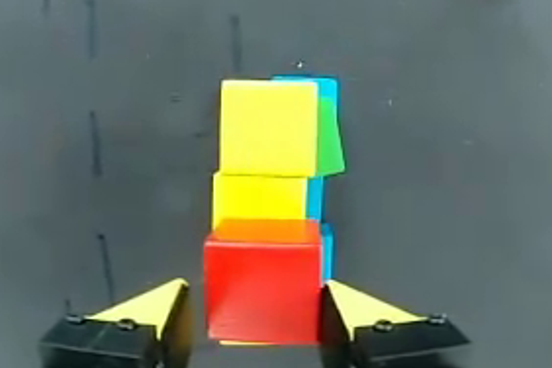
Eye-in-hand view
1. Is the yellow cube seen at [267, 136] too wide for a parallel gripper with a 0.06 m stroke? Reply YES or NO.
NO
2. If the robot picked up the yellow cube seen at [267, 136], which way would it have to carry it in the image to reach the red cube seen at [263, 263], down or up?
down
